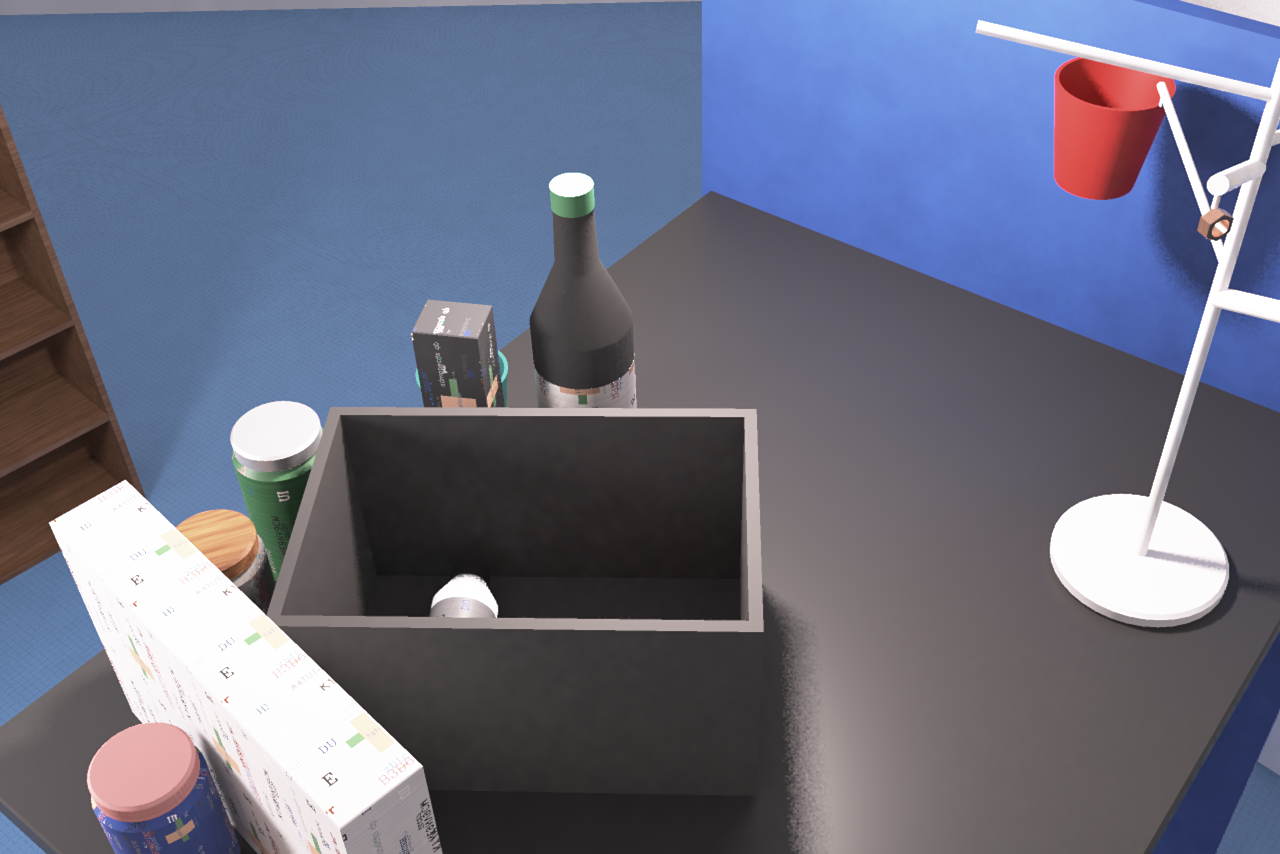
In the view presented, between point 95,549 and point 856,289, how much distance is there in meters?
0.767

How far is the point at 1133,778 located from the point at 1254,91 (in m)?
0.451

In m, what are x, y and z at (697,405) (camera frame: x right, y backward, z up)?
(0.051, -1.248, 0.019)

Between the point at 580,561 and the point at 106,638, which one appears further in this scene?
the point at 580,561

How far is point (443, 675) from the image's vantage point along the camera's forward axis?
877mm

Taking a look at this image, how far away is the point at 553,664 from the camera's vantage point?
2.840 ft

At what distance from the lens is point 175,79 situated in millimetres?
3441

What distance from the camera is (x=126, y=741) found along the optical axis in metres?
0.854

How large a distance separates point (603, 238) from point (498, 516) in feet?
6.175

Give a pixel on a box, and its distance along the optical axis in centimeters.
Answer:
(240, 692), 78.3 centimeters

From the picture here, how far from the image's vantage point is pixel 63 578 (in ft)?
7.310

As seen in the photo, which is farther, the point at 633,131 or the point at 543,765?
the point at 633,131

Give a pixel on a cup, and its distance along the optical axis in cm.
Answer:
(1103,135), 102.9 cm

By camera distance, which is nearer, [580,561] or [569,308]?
[569,308]

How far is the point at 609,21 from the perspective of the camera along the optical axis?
3603 millimetres

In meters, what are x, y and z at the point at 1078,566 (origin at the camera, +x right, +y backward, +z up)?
(0.333, -1.076, -0.106)

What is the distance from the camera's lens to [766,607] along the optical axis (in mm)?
1073

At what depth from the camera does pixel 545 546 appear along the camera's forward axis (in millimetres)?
1076

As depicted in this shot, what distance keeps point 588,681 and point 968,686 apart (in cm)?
30.1
